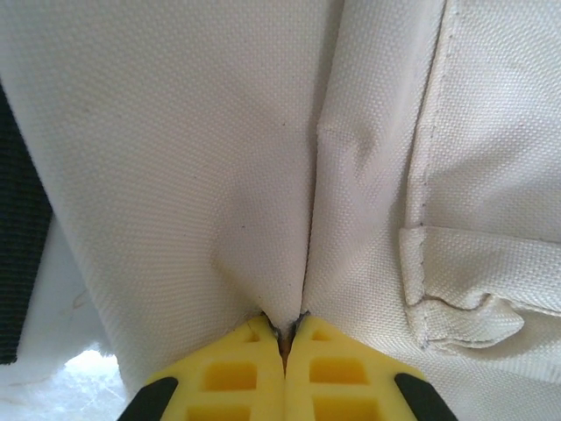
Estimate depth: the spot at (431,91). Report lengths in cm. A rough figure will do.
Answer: Depth: 9 centimeters.
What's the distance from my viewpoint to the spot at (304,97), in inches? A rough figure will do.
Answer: Close to 3 inches.
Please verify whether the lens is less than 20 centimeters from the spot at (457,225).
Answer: Yep
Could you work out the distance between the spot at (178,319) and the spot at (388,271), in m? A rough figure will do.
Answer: Roughly 0.06 meters in a straight line.
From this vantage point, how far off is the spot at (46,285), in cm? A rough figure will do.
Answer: Roughly 8 centimeters.
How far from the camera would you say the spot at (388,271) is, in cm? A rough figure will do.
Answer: The camera is 10 centimeters from the spot at (388,271).
